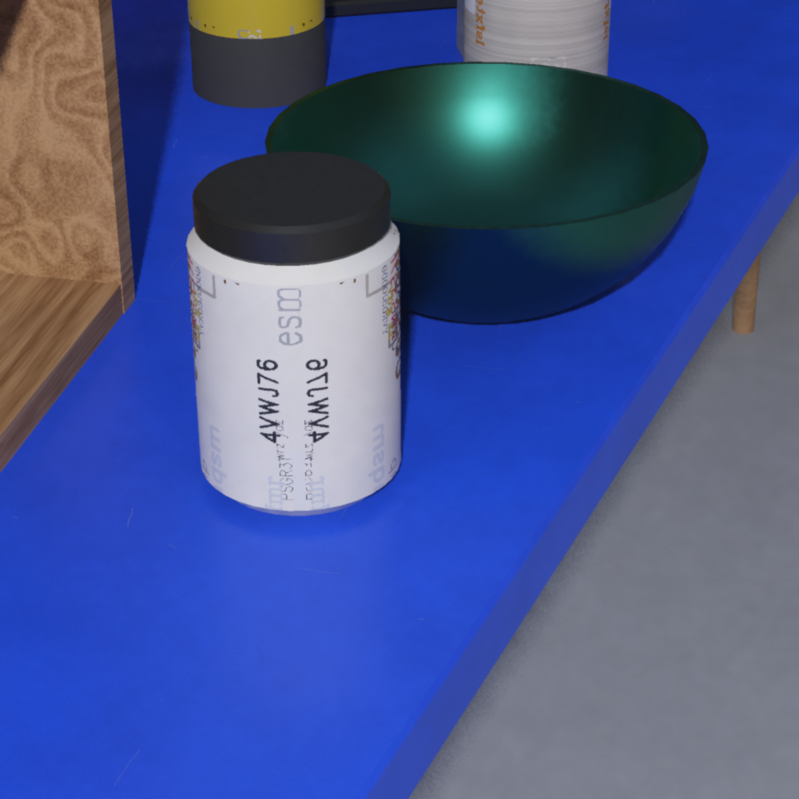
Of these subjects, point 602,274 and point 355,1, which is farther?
point 355,1

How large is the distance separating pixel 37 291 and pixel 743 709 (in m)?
1.173

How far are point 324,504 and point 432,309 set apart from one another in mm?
144

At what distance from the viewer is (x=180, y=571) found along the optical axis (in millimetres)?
699

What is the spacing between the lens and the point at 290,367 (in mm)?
693

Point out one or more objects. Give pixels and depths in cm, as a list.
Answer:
- bowl (508, 176): 95.0 cm

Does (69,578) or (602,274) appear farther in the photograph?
(602,274)

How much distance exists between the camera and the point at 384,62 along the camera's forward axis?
1154 mm

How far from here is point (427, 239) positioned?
791mm

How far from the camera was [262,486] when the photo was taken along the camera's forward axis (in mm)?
720

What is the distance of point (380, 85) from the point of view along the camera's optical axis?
0.940 metres

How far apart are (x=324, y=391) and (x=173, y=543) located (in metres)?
0.080

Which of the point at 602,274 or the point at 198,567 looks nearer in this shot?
the point at 198,567

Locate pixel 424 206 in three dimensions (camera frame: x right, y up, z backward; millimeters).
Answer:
(12, 92, -942)

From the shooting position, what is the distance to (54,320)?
0.838m

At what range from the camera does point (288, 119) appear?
0.895 m

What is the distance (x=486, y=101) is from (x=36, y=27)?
236 mm

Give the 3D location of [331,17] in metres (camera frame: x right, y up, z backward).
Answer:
(-0.042, 0.237, -1.224)
